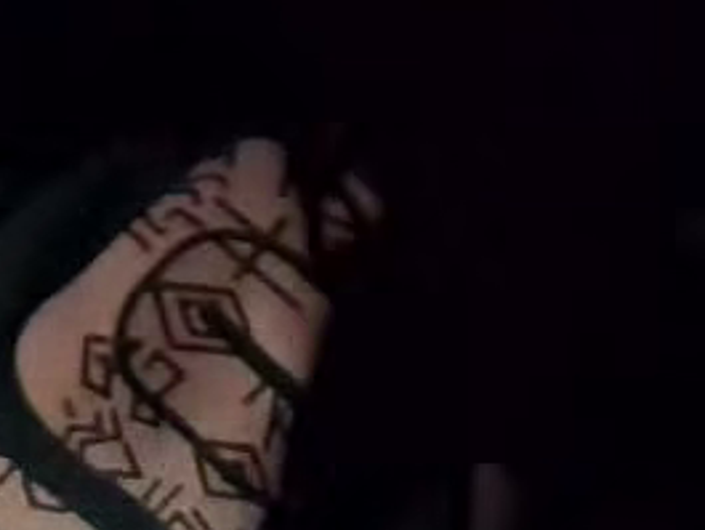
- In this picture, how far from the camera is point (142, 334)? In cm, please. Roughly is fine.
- 12 cm.
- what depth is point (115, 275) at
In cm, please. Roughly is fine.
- 8 cm.
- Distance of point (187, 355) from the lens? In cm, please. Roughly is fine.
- 8 cm.
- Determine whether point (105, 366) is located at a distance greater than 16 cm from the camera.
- No.
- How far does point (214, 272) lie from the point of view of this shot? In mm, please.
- 73 mm.
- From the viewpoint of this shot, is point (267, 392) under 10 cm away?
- Yes.
